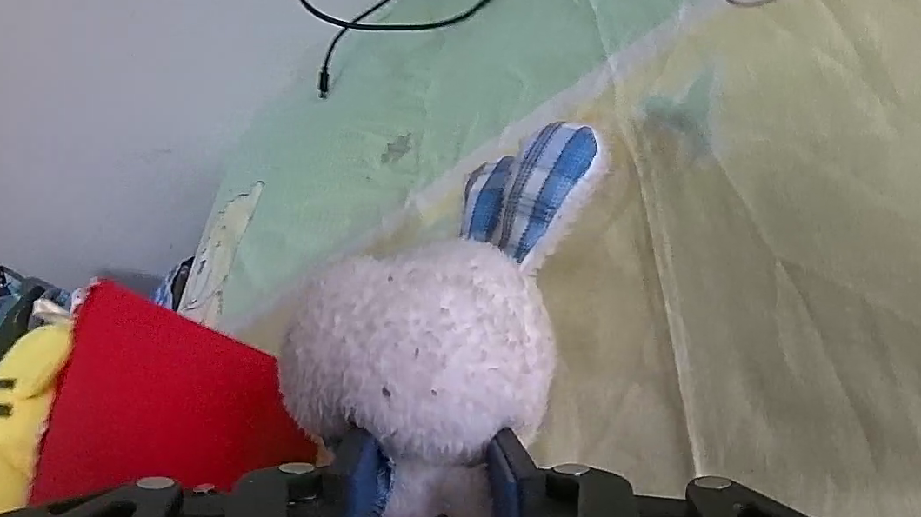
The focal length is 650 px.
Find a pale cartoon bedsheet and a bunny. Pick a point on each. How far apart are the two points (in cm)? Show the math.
Pale cartoon bedsheet: at (842, 281), depth ≈ 13.8 cm
Bunny: at (426, 347), depth ≈ 13.0 cm
Offset across the image ≈ 10.3 cm
Depth offset = 13.8 - 13.0 = 0.8 cm
Straight-line distance = sqrt(offset across the image^2 + depth offset^2) = sqrt(10.3^2 + 0.8^2) = 10.3 cm
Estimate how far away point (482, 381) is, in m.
0.130
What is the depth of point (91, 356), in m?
0.245
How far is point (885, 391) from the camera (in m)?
0.119
